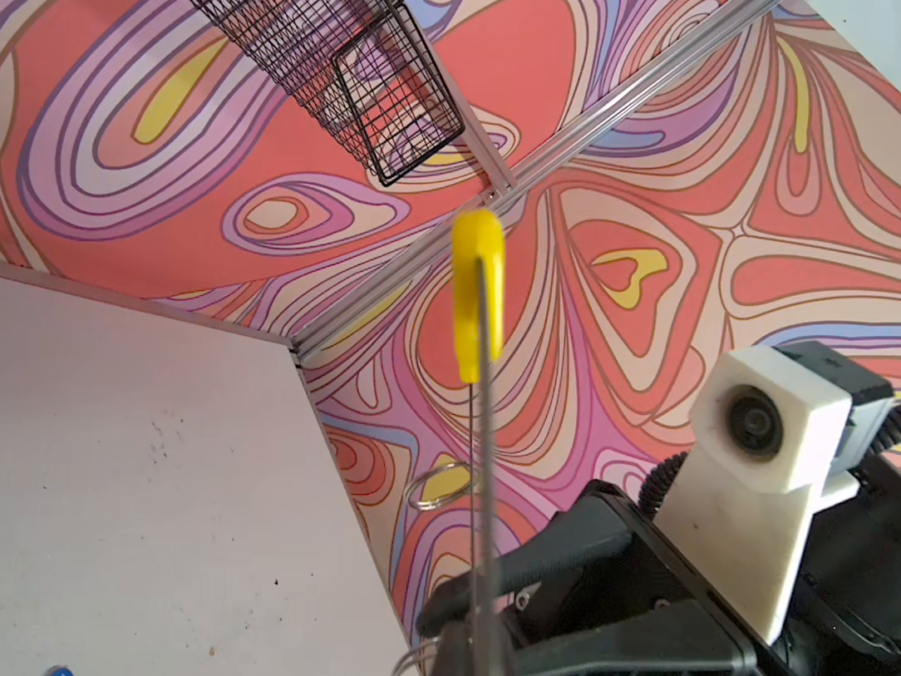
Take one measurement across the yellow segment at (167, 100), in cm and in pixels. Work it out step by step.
Real size ≈ 11.2 cm
Endpoints: (138, 142), (203, 49)
Size in pixels = √((203 − 138)² + (142 − 49)²) = 113 px
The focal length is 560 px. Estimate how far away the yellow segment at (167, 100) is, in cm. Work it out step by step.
Depth = focal length × real size ÷ size in pixels = 560 × 11.2 ÷ 113 = 55.5 cm
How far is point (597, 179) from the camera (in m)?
0.88
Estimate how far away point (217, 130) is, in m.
0.60
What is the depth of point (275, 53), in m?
0.54
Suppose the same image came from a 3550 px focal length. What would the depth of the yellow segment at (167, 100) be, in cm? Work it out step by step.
Depth = focal length × real size ÷ size in pixels = 3550 × 11.2 ÷ 113 = 351.9 cm
